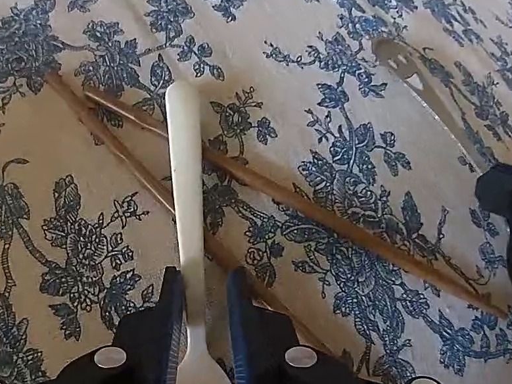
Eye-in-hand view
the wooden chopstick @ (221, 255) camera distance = 13.9 centimeters
